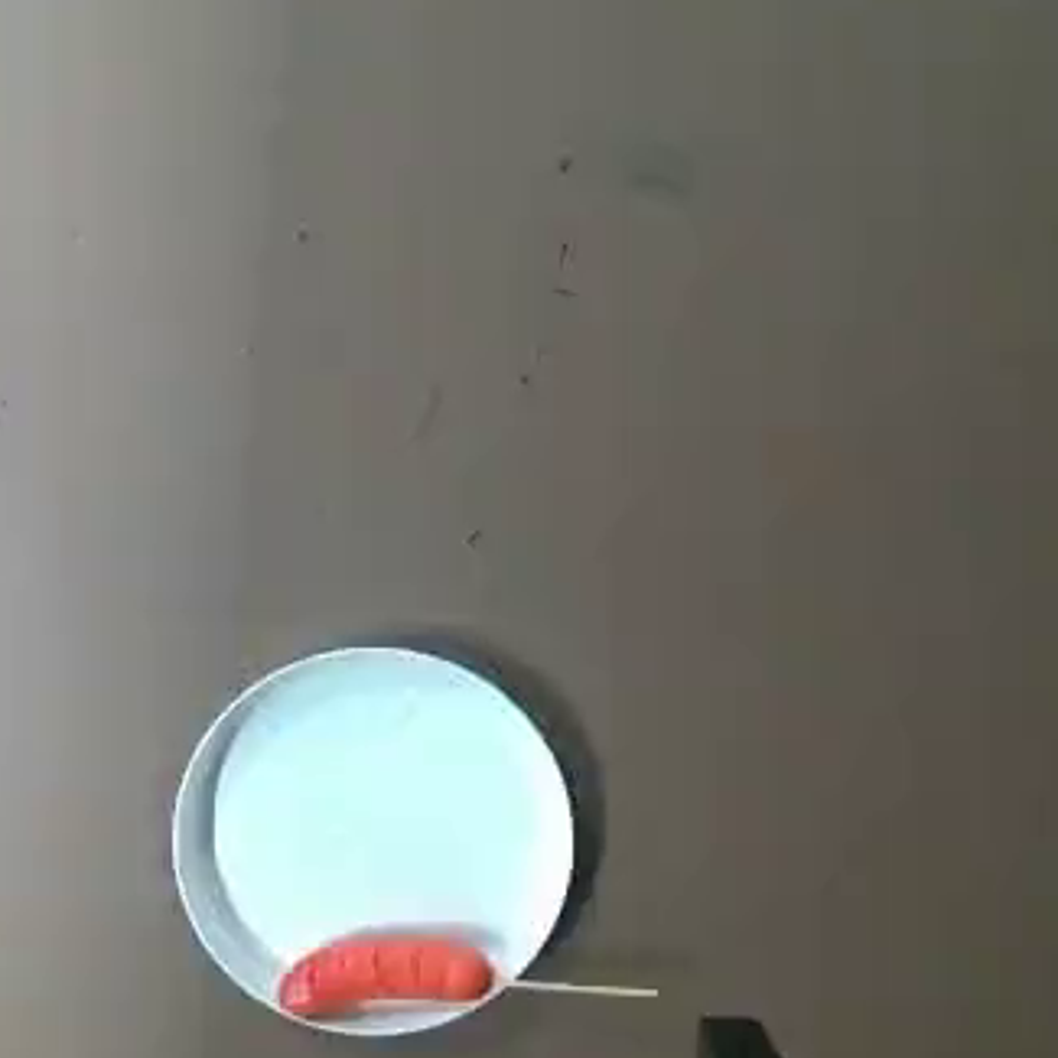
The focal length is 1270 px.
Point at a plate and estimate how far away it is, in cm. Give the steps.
Location: (372, 792)
Opposite edges: (174, 843), (571, 843)
Span in pixels = 571 - 174 = 397 px
True span ~ 18.4 cm
Distance = focal length * true span / span in pixels = 1270 * 18.4 / 397 = 58.9 cm
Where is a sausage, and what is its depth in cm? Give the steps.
Location: (356, 971)
Opposite edges: (280, 982), (487, 960)
Span in pixels = sqrt((487 - 280)**2 + (982 - 960)**2) = 208 px
True span ~ 9.6 cm
Distance = focal length * true span / span in pixels = 1270 * 9.6 / 208 = 58.6 cm
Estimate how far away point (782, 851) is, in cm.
59.8
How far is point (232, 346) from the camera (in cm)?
57.4
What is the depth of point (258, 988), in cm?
58.9
